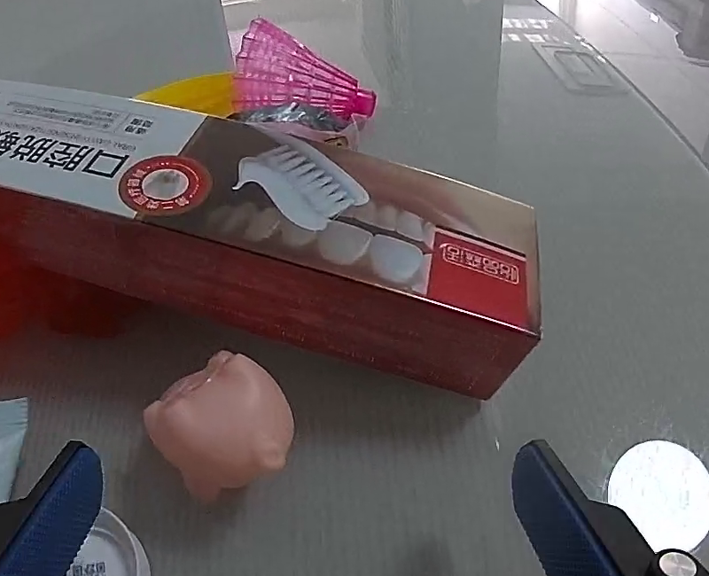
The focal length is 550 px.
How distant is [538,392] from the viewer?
15.8cm

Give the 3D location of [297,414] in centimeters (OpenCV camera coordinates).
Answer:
(-1.7, 3.7, 15.7)

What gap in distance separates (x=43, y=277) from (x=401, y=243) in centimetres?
11.4

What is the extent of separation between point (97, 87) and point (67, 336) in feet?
0.754

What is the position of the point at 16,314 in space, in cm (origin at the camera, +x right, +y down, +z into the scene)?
(-12.0, 0.8, 16.8)

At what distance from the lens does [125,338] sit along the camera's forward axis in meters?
0.179

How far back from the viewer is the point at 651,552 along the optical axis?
73 mm

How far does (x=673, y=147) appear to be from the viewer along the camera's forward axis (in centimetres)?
24.7

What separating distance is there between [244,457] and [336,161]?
0.279 feet

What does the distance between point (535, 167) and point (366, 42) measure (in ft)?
0.540

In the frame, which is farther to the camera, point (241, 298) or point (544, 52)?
point (544, 52)

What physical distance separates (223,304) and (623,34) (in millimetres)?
2777

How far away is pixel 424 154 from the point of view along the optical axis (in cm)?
24.3

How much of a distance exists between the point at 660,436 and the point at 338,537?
10.1 cm

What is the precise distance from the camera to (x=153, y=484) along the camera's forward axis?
14.3 centimetres

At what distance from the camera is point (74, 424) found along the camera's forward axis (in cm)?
15.6

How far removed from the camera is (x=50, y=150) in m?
0.136

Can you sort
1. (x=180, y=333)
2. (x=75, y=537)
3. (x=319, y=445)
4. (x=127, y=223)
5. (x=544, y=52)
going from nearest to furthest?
(x=75, y=537), (x=127, y=223), (x=319, y=445), (x=180, y=333), (x=544, y=52)

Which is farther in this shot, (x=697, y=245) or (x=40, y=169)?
(x=697, y=245)

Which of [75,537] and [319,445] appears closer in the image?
[75,537]

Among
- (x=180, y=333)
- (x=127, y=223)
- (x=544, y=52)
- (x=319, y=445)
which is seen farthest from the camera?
(x=544, y=52)

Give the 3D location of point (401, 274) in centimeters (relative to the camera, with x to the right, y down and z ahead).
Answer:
(1.1, -0.3, 13.1)

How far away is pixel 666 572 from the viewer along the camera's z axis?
66 millimetres
